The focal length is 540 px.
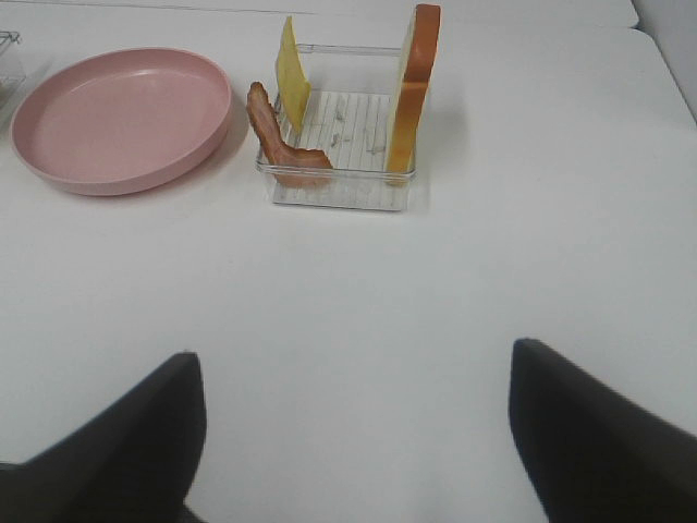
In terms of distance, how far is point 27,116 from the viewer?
527 mm

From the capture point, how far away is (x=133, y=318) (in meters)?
0.410

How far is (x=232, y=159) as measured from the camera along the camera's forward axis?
1.712 ft

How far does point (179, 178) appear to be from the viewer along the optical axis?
50.6 centimetres

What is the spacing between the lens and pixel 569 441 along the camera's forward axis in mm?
94

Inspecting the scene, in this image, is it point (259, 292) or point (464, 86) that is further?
point (464, 86)

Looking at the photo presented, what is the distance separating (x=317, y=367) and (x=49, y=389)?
0.183 m

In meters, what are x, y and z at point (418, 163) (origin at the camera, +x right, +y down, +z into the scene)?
(0.067, -0.074, 0.515)

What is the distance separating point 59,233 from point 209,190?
0.129m

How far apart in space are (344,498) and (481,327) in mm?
153

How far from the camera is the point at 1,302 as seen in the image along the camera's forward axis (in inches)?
16.62

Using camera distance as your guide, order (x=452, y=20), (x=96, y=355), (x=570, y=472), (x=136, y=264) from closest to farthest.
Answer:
(x=570, y=472), (x=96, y=355), (x=136, y=264), (x=452, y=20)

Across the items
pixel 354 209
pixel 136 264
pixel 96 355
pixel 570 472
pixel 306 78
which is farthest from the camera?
pixel 306 78

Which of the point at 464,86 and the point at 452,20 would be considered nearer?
the point at 464,86

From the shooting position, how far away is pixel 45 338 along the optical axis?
1.317ft

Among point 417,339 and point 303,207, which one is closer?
point 417,339

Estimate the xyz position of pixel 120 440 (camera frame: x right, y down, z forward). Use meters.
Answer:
(-0.034, 0.030, 0.082)

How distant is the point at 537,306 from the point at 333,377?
6.40 inches

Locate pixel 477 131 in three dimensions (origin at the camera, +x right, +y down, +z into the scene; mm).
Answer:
(128, -110, 543)

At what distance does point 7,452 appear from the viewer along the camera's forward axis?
350 millimetres

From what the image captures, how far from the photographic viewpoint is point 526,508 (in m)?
0.322

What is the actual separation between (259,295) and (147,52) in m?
0.332

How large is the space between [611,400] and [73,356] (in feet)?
1.274
